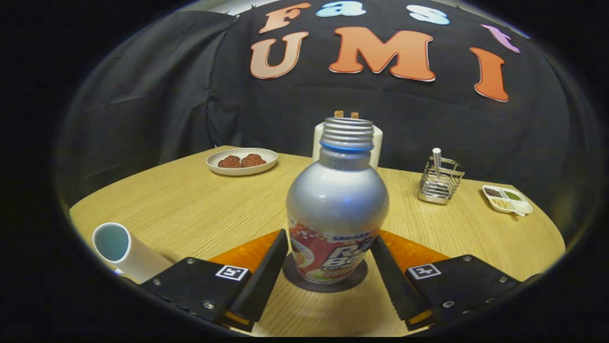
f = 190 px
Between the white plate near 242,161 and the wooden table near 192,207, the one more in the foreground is the wooden table.
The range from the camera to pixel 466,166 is 20.3 in.
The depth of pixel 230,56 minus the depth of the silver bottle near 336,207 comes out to 25.5 in.
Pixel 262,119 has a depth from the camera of 33.3 in.
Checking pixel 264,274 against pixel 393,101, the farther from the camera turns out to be pixel 393,101.
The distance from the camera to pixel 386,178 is 19.2 in.
